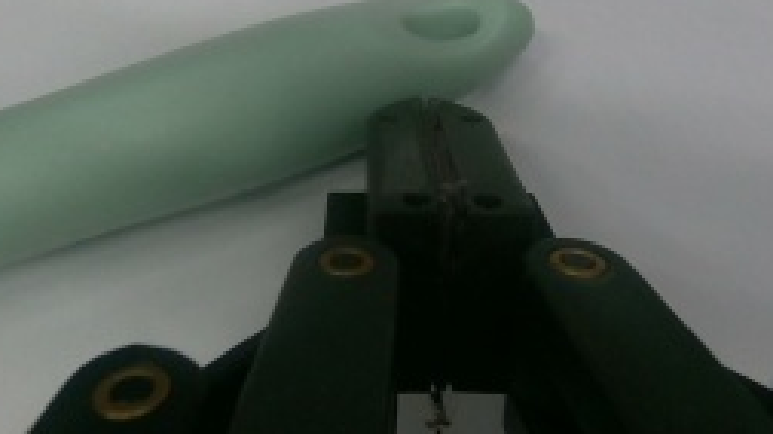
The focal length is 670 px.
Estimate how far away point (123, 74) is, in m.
0.110
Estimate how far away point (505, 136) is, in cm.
12.4
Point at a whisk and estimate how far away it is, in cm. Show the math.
Position in the image: (90, 148)
Edges: (88, 80), (133, 223)
Apparent size = sqrt((133 - 88)^2 + (223 - 80)^2) = 150 px
True size ≈ 2.5 cm
Distance from the camera = focal length * true size / apparent size = 670 * 2.5 / 150 = 11.2 cm
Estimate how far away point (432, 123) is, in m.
0.094
